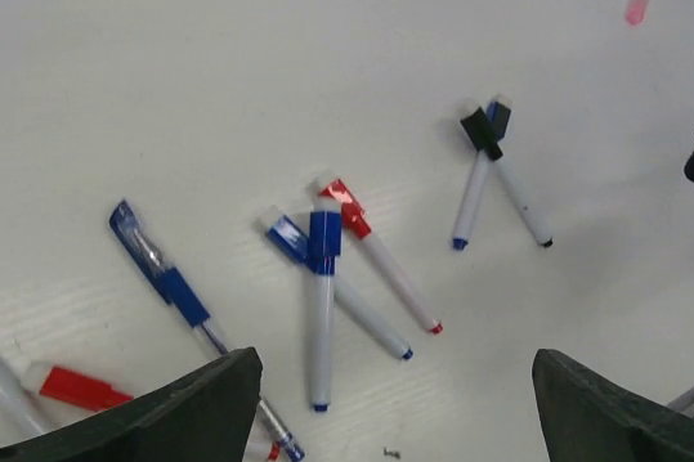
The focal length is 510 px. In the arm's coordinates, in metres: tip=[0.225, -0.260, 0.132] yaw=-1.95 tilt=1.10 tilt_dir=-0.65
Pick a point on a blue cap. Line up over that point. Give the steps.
Blue cap: pixel (323, 233)
Where the gripper would land: (290, 367)
Offset right in the image ≈ 0.008 m
Offset up in the image ≈ 0.067 m
Image right, in the arm's axes = (cos(yaw), sin(yaw)) = (cos(-1.95), sin(-1.95)) = (-0.370, -0.929)
Image up, in the arm's axes = (-sin(yaw), cos(yaw)) = (0.929, -0.370)
Move = offset right × image right + offset up × image up = 0.008 × (-0.370, -0.929) + 0.067 × (0.929, -0.370) = (0.059, -0.032) m
Goal = tip + move = (0.225, -0.260) + (0.059, -0.032) = (0.284, -0.292) m
Length of the move = √(0.059² + (-0.032)²) = 0.067 m
Lined up before moving (within 0.02 m)? 0.067 ≥ 0.02, so no
